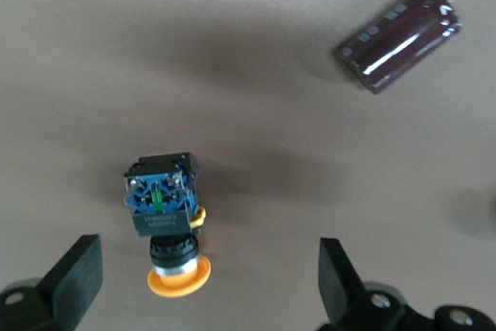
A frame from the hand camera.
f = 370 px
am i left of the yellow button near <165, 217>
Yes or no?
No.

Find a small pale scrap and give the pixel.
There isn't a small pale scrap in this view.

